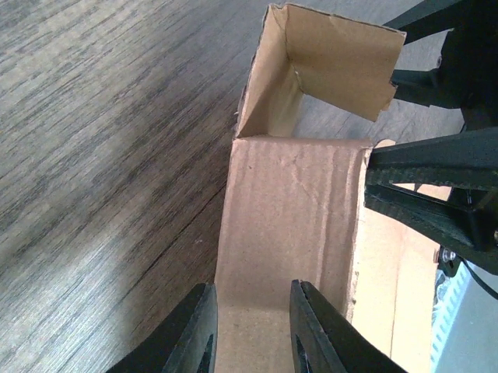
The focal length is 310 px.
<question>Calculate the end-effector-frame translation, excluding approach, that aligns the gripper with the box at <292, 224>. Answer in cm.</question>
<answer>Right: 1.3 cm, up: 1.8 cm.</answer>
<question>What's the remaining forward stroke to the box at <292, 224> (cm)?</question>
<answer>About 1.5 cm.</answer>
